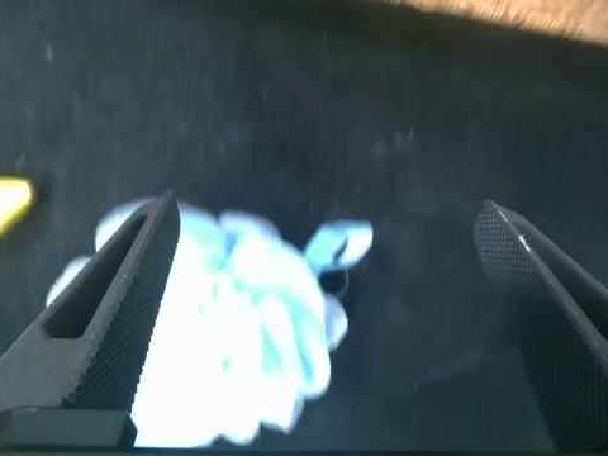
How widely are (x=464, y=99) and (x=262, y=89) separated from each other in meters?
0.124

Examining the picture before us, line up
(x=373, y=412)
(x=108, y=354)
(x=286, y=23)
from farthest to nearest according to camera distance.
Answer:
(x=373, y=412), (x=286, y=23), (x=108, y=354)

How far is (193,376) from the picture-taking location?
17.6cm

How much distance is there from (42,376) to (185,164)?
20.7 centimetres

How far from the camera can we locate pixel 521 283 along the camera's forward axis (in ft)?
0.336

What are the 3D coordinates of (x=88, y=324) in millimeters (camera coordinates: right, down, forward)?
(-46, 21, 87)

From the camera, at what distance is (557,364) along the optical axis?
8.6 cm

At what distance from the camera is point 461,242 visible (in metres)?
0.266

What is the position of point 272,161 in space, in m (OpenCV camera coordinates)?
(-0.020, -0.042, 0.263)

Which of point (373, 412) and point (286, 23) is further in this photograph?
point (373, 412)

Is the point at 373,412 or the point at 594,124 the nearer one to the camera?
the point at 594,124

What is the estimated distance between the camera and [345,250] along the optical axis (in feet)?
0.738

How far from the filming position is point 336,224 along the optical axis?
0.877 feet

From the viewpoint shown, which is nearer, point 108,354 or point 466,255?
point 108,354

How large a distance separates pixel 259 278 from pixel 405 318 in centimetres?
12.7

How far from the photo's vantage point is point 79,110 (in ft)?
0.848

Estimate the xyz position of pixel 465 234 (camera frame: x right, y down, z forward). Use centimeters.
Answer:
(10.3, 0.4, 26.5)

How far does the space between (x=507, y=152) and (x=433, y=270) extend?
0.283 ft

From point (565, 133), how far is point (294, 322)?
0.670 ft

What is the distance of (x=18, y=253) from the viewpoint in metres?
0.276

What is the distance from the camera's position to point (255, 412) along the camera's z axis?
177mm

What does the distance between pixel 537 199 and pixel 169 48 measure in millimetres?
248

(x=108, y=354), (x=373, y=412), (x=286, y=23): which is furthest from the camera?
(x=373, y=412)
